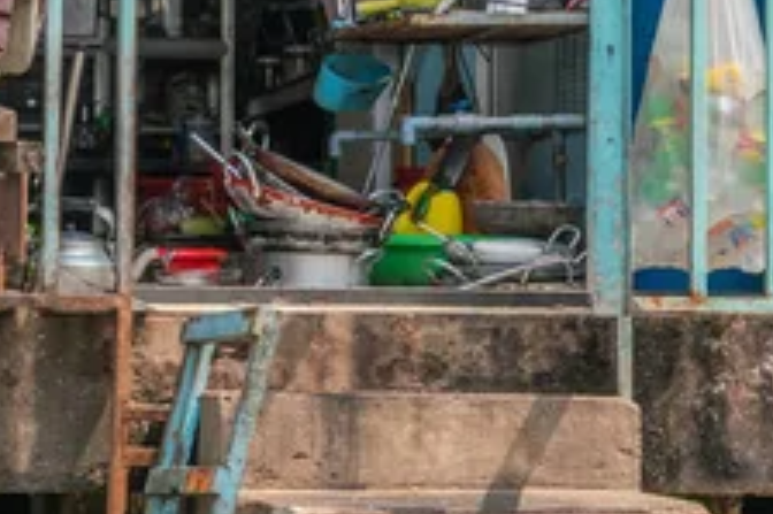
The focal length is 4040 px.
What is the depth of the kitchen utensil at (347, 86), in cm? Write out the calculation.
Endpoints: (314, 81), (390, 81)
Physical span ≈ 27.0 cm
Span in pixels = 390 - 314 = 76 px
Distance = focal length · physical span / span in pixels = 4040 · 27.0 / 76 = 1435.3 cm
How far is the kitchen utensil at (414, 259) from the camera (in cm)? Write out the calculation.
Endpoints: (371, 262), (449, 262)
Physical span ≈ 22.9 cm
Span in pixels = 449 - 371 = 78 px
Distance = focal length · physical span / span in pixels = 4040 · 22.9 / 78 = 1186.1 cm
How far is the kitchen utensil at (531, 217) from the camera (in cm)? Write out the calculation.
Endpoints: (466, 215), (583, 220)
Physical span ≈ 35.6 cm
Span in pixels = √((583 - 466)² + (220 - 215)²) = 117 px
Distance = focal length · physical span / span in pixels = 4040 · 35.6 / 117 = 1229.3 cm
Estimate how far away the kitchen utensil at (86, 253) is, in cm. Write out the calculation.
Endpoints: (90, 201), (90, 294)
Physical span ≈ 25.3 cm
Span in pixels = 294 - 201 = 93 px
Distance = focal length · physical span / span in pixels = 4040 · 25.3 / 93 = 1099.1 cm
